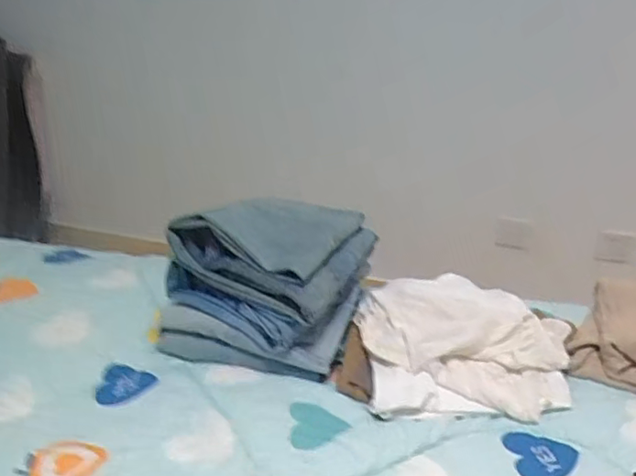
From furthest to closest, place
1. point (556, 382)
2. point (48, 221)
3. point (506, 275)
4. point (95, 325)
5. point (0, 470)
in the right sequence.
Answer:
point (48, 221) > point (506, 275) > point (95, 325) > point (556, 382) > point (0, 470)

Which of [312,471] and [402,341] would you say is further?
[402,341]

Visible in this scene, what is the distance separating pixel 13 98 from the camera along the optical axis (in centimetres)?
209.0

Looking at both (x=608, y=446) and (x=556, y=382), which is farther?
(x=556, y=382)

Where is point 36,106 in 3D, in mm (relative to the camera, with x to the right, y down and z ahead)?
(-1033, -482, 2071)

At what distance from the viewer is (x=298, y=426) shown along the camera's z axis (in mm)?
748

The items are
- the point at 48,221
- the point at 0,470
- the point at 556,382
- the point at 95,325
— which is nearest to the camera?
the point at 0,470

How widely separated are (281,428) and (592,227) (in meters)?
1.224

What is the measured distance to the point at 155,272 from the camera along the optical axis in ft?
3.418

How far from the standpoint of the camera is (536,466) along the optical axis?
2.265 feet

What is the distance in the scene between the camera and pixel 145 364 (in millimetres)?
881

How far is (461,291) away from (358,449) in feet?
1.047

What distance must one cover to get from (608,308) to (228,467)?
0.578 meters

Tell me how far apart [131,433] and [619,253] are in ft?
4.342

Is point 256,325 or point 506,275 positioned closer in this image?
point 256,325

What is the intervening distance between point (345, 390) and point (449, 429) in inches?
6.07

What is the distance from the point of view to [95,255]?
113.5cm

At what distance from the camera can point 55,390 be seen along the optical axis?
82.5cm

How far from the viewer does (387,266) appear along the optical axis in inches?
59.32

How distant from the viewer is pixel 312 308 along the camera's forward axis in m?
0.799

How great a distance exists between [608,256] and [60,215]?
1.949 metres

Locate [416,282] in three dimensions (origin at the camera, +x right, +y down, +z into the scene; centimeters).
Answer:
(16.5, 7.5, 94.8)

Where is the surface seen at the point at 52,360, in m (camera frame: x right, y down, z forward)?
(-0.408, 0.188, 0.869)
